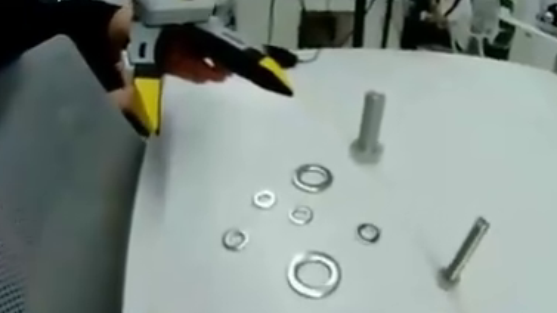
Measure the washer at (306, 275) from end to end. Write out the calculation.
True span ≈ 3.5 cm
Opposite edges: (287, 275), (340, 275)
Span in the image = 340 - 287 = 53 px
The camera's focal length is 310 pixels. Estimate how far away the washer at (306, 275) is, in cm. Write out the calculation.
Distance from the camera = focal length · true span / span in the image = 310 · 3.5 / 53 = 20.5 cm
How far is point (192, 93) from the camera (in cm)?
42.9
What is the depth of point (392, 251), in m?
0.219
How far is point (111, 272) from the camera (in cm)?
21.1
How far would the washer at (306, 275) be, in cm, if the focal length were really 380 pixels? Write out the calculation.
Distance from the camera = focal length · true span / span in the image = 380 · 3.5 / 53 = 25.1 cm
